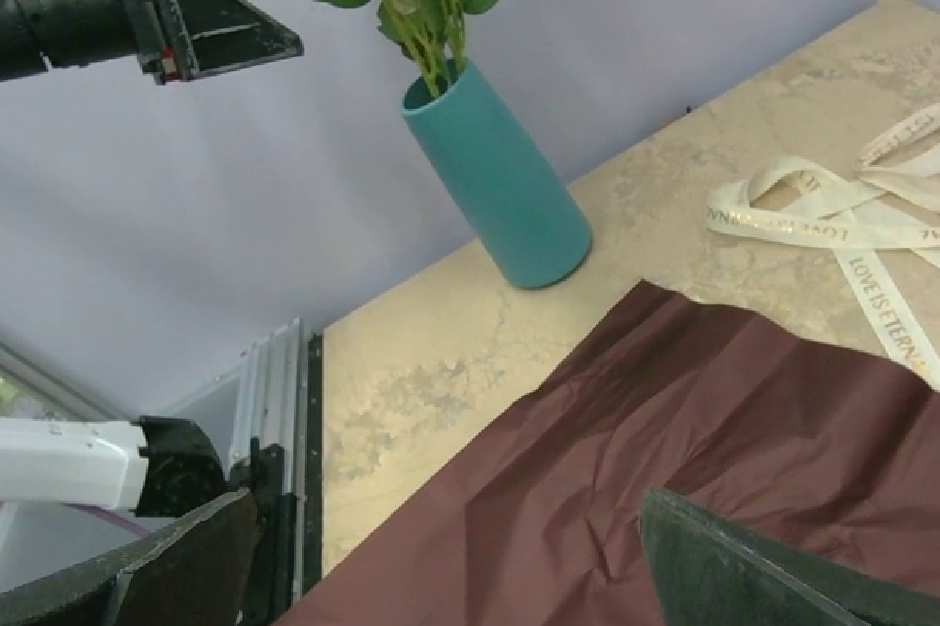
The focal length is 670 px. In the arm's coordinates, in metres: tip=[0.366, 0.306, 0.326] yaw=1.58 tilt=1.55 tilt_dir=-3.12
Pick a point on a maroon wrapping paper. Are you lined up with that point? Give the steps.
Maroon wrapping paper: pixel (487, 600)
Where the gripper would land if it went straight down: below the image
Gap right in the image ≈ -0.142 m
Gap up in the image ≈ 0.136 m
Image right, in the arm's axes = (cos(yaw), sin(yaw)) = (cos(1.58), sin(1.58)) = (-0.009, 1.000)
Image up, in the arm's axes = (-sin(yaw), cos(yaw)) = (-1.000, -0.009)
Move = gap right × image right + gap up × image up = -0.142 × (-0.009, 1.000) + 0.136 × (-1.000, -0.009) = (-0.135, -0.143) m
New position = tip + move = (0.366, 0.306) + (-0.135, -0.143) = (0.231, 0.163) m
Distance to move = √((-0.135)² + (-0.143)²) = 0.197 m
Lined up (within 0.02 m)? 0.197 ≥ 0.02, so no
